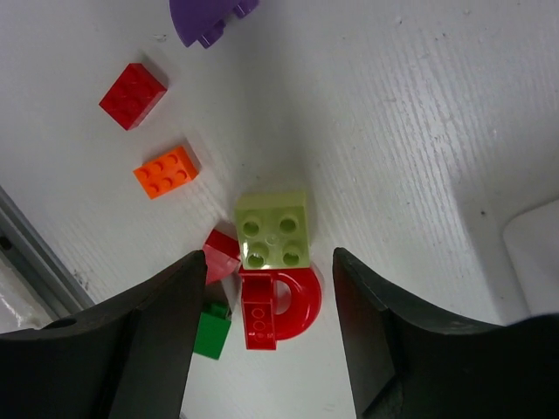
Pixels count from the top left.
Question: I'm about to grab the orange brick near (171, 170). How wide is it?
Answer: I'd put it at 1.6 cm.

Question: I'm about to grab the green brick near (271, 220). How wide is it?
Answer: About 3.0 cm.

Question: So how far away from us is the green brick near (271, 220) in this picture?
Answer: 15.1 cm.

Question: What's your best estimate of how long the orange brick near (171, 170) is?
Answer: It's about 2.6 cm long.

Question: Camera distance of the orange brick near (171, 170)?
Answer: The orange brick near (171, 170) sits about 15.7 cm away.

